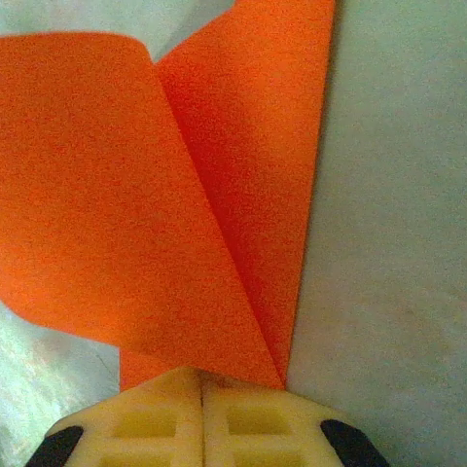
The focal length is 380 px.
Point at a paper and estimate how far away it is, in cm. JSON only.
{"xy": [130, 235], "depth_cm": 6.5}
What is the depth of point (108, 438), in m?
0.06
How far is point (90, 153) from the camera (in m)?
0.06
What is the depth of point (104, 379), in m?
0.14
